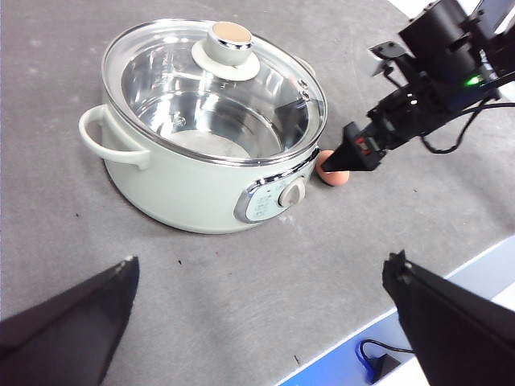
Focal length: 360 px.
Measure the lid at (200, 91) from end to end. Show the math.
True size ≈ 23.8 cm
Endpoints: (105, 87), (324, 98)
Apparent size = √((324 − 105)² + (98 − 87)²) = 219 px
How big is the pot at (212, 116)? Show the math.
True size ≈ 22.2 cm
Endpoints: (104, 87), (313, 166)
Apparent size = √((313 − 104)² + (166 − 87)²) = 223 px
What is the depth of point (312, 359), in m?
0.379
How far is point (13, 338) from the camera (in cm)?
7.8
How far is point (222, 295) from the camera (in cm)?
39.3
